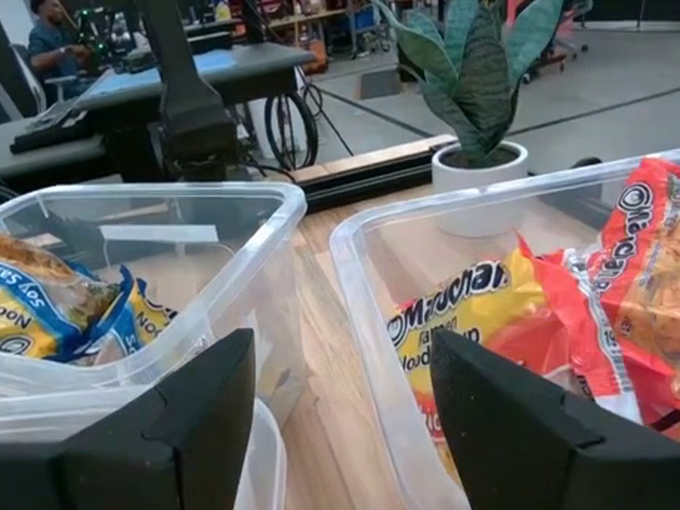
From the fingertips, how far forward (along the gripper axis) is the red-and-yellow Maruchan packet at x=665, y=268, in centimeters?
9.6 centimeters more.
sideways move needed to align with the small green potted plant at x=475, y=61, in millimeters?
144 millimeters right, more or less.
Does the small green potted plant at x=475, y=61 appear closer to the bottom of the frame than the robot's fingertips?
No.
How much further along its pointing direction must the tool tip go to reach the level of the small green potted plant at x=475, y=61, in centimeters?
Around 35.6 centimeters forward.
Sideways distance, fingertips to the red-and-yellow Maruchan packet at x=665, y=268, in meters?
Probably 0.148 meters right.
